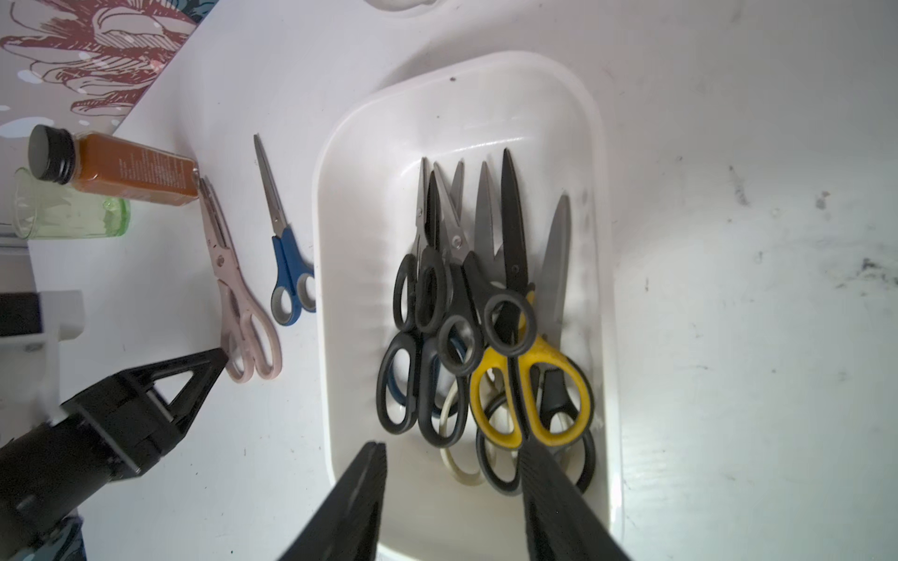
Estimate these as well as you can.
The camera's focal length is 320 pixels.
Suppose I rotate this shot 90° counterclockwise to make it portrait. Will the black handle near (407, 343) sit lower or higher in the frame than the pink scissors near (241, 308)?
higher
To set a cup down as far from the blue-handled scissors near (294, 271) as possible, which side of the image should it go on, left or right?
right
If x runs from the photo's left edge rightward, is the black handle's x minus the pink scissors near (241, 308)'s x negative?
no
